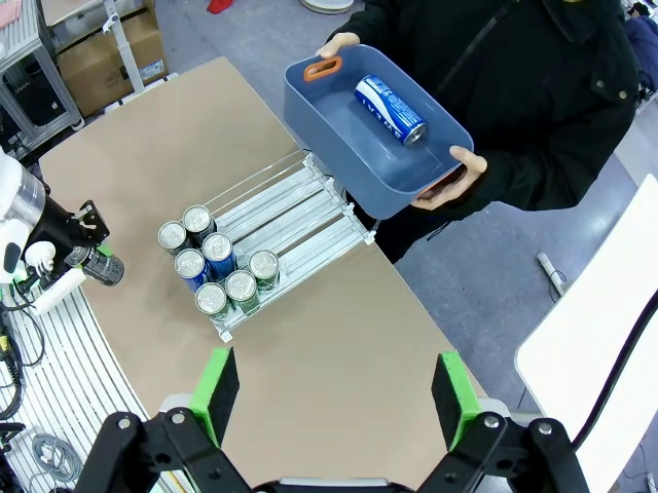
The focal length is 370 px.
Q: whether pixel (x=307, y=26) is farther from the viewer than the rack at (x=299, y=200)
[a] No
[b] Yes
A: b
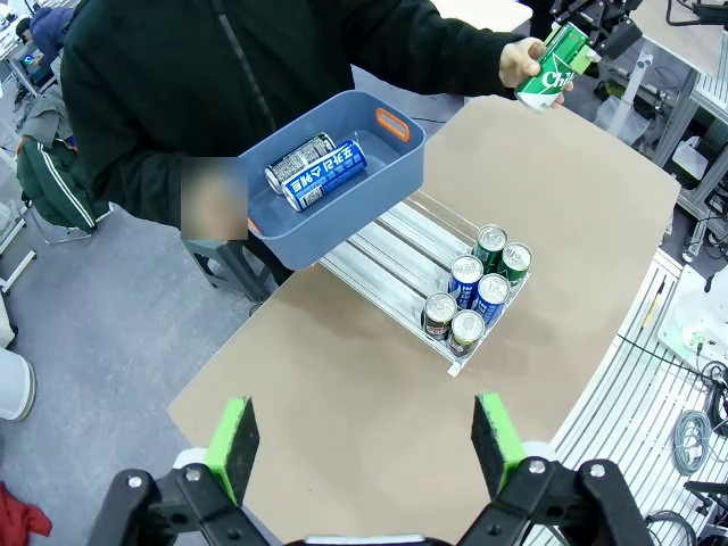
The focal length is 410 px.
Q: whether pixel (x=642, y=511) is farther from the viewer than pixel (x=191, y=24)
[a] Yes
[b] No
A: a
